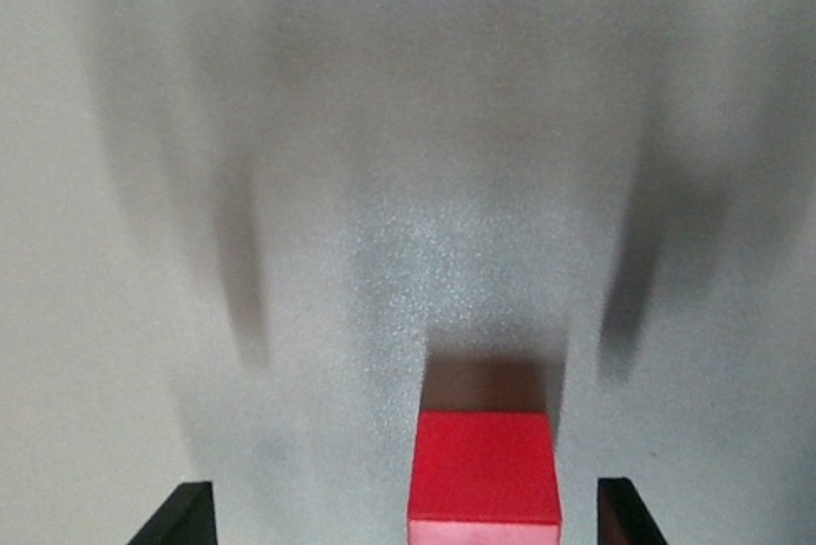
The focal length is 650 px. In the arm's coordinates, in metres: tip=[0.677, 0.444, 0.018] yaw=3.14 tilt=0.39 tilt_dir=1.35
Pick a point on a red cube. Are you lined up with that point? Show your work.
Red cube: at (485, 510)
Spot straight below the gripper: (406, 490)
Error right in the image ≈ 0.020 m
Error up in the image ≈ 0.008 m, after correcting for the viewing angle (in raw pixels, the point is below the landing spot)
Image right, in the arm's axes = (cos(yaw), sin(yaw)) = (cos(3.14), sin(3.14)) = (-1.000, 0.002)
Image up, in the arm's axes = (-sin(yaw), cos(yaw)) = (-0.002, -1.000)
Move = error right * image right + error up * image up = 0.020 * (-1.000, 0.002) + 0.008 * (-0.002, -1.000) = (-0.020, -0.008) m
Goal = tip + move = (0.677, 0.444) + (-0.020, -0.008) = (0.657, 0.436) m
Length of the move = sqrt((-0.020)^2 + (-0.008)^2) = 0.022 m
Lined up (within 0.02 m)? 0.022 >= 0.02, so no
